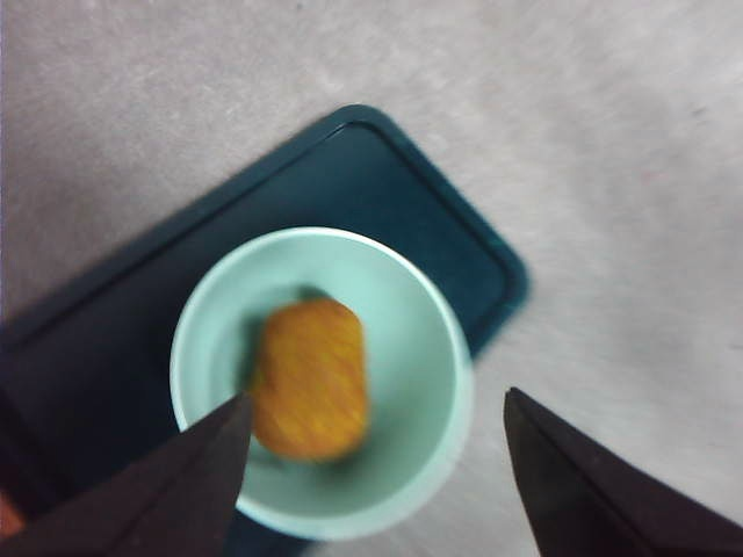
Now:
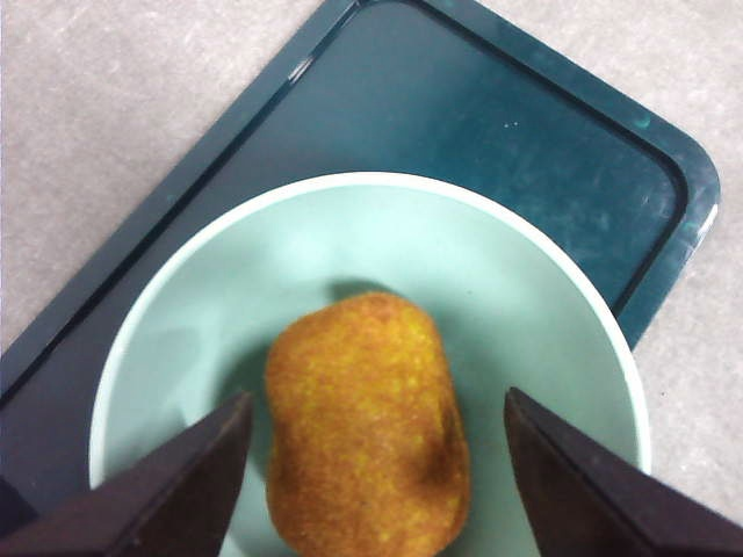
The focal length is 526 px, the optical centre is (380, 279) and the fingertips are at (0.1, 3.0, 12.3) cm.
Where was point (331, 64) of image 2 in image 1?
[321, 156]
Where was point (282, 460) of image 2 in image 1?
[265, 380]
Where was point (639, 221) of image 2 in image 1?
[482, 297]
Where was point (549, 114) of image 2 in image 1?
[444, 223]
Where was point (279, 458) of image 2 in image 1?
[266, 376]
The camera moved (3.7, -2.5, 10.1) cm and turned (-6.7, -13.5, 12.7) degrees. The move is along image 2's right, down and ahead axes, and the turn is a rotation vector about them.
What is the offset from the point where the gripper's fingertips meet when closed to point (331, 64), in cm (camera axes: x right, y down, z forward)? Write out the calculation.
Match in image 1: (321, 156)
Lens distortion: small
With the camera's turn undone = (321, 156) rotated by (6.7, 13.5, -12.7) degrees = (411, 93)
Parallax in x = 411 - 331 = 80 px
Pixels from centre = 411 - 380 = 31 px
Depth = (focal length × move right - pixels from centre × move ahead) / parallax = (526 × 3.7 - 31 × 10.1) / 80 = (1946.2 - 313.1) / 80 = 1633.1 / 80 = 20.4 cm
Right of the camera = (x - centre x) × depth / focal length = (331 - 380) × 20.4 / 526 = -1.9 cm
Down from the camera = (y - centre y) × depth / focal length = (64 - 279) × 20.4 / 526 = -8.3 cm
From the fingertips = (right, down, depth) - fingertips = (-1.9, -8.3, 20.4) - (0.1, 3.0, 12.3) = (-2.0, -11.3, 8.1) cm
Between the fingers? no
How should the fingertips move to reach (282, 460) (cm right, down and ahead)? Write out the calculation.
Match in image 1: (265, 380)
Lens distortion: small
With the camera's turn undone = (265, 380) rotated by (6.7, 13.5, -12.7) degrees = (408, 325)
Parallax in y = 325 - 460 = -135 px
Pixels from centre = 325 - 279 = 46 px
Depth = (focal length × move down - pixels from centre × move ahead) / parallax = (526 × (-2.5) - 46 × 10.1) / (-135) = (-1315 - 464.6) / (-135) = -1779.6 / (-135) = 13.2 cm
Right of the camera = (x - centre x) × depth / focal length = (282 - 380) × 13.2 / 526 = -2.5 cm
Down from the camera = (y - centre y) × depth / focal length = (460 - 279) × 13.2 / 526 = 4.5 cm
From the fingertips = (right, down, depth) - fingertips = (-2.5, 4.5, 13.2) - (0.1, 3.0, 12.3) = (-2.6, 1.5, 0.9) cm
Between the fingers? maybe
